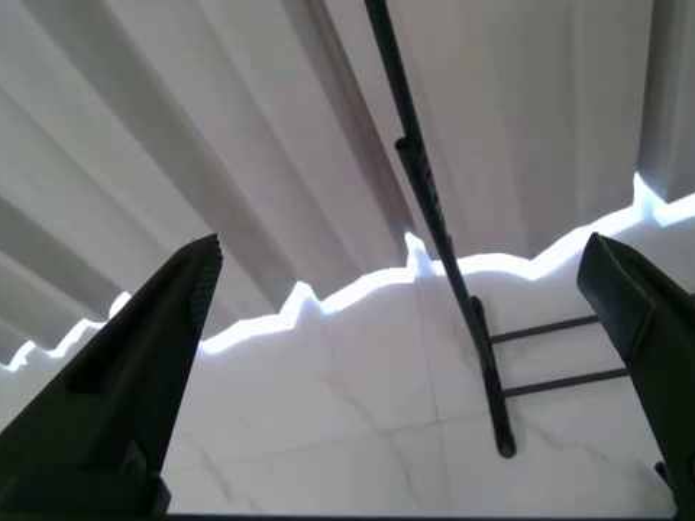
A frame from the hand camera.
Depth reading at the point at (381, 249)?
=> 128.8 cm.
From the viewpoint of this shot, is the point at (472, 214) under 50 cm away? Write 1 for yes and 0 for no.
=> 0
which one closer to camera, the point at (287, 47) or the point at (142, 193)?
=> The point at (287, 47).
